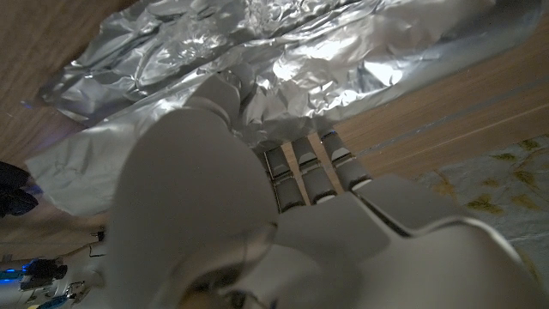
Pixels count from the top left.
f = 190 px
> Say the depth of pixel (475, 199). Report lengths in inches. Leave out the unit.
15.8
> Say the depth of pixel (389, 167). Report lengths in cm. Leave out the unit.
41.2
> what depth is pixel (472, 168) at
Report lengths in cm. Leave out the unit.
43.2
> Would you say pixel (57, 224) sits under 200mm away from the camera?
no
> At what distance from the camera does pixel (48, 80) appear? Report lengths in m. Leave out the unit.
0.130
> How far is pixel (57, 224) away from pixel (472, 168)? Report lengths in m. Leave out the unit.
0.853
